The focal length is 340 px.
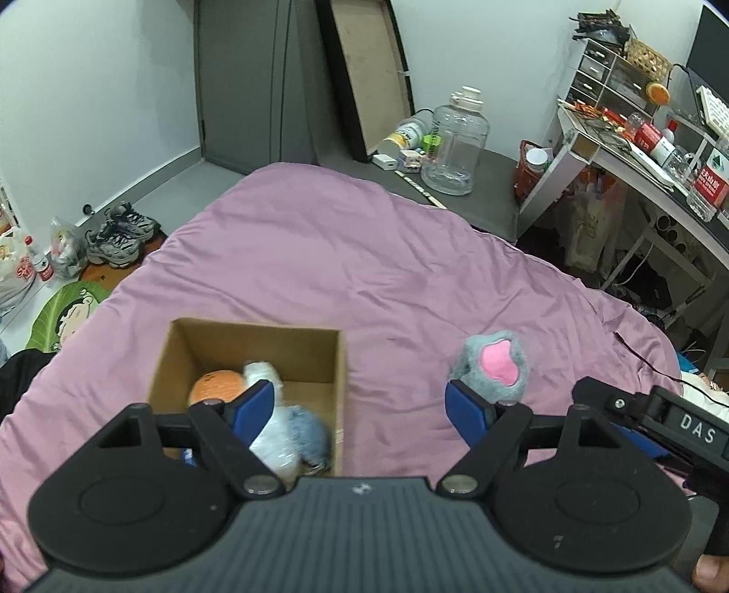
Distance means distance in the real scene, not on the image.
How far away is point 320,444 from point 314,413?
0.179 feet

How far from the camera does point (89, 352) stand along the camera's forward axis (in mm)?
311

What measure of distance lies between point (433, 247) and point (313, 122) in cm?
36.9

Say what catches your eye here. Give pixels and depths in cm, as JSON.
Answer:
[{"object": "grey-blue plush", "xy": [310, 434], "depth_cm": 25.5}, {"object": "purple bedspread", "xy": [319, 256], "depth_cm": 44.7}, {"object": "orange burger toy", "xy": [214, 386], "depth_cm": 28.4}, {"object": "open cardboard box", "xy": [340, 379], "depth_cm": 24.3}]

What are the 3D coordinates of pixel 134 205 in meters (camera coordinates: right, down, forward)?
(-0.967, -0.420, 1.166)

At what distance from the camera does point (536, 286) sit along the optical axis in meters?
0.449

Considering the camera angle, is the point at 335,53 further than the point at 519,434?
Yes

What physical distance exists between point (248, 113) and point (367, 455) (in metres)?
1.346

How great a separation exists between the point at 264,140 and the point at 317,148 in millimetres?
740

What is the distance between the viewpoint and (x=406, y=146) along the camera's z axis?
71.3cm

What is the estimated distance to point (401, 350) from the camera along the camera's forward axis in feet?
1.218

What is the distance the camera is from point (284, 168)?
1.885 feet

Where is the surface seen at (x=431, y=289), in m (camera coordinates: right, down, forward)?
(0.092, -0.019, 0.439)

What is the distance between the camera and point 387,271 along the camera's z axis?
443 mm

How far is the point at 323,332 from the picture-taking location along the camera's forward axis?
269 millimetres

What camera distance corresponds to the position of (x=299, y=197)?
1.716ft

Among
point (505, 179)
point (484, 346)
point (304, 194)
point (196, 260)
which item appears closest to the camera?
point (484, 346)

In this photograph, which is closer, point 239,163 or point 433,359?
point 433,359
